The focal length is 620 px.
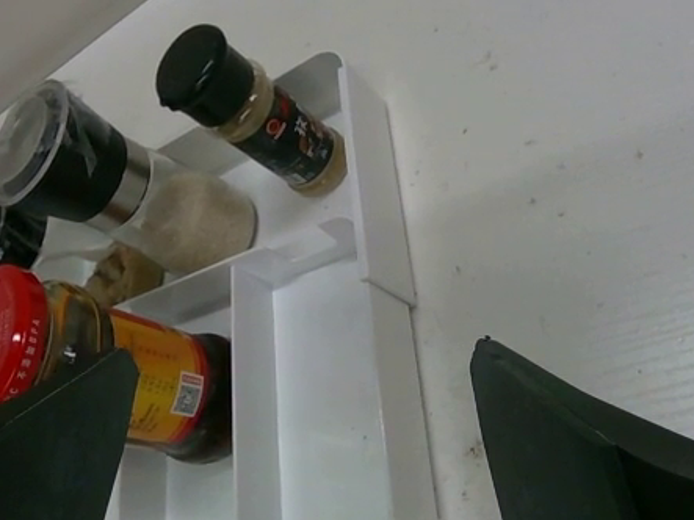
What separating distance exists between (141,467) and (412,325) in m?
0.166

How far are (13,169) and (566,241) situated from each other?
242mm

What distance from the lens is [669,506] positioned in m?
0.065

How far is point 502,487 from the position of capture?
12.5 centimetres

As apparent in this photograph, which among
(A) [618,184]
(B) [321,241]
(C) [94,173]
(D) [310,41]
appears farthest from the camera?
(D) [310,41]

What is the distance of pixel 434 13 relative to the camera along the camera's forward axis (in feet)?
1.133

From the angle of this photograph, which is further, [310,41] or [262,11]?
[262,11]

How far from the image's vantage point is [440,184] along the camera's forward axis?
30.4 cm

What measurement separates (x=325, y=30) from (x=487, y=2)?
0.361ft

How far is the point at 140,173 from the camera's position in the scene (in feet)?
0.986

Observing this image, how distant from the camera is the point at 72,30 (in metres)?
0.615

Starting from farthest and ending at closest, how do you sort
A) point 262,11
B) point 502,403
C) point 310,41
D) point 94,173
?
1. point 262,11
2. point 310,41
3. point 94,173
4. point 502,403

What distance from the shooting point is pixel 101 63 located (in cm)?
55.6

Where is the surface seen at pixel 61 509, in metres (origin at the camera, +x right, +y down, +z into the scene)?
(-0.050, 0.044, 0.104)

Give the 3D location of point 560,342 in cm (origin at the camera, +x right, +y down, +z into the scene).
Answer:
(8.4, 3.3, 24.6)

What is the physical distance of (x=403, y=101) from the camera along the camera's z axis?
336mm

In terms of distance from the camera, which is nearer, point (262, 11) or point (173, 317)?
point (173, 317)

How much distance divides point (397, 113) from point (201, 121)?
0.109 meters

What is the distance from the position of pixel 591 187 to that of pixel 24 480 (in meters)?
0.237

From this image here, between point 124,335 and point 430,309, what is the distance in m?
0.134

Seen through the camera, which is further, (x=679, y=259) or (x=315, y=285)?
(x=315, y=285)

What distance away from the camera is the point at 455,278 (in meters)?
0.282

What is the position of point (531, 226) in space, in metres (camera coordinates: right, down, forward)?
(0.080, -0.014, 0.270)
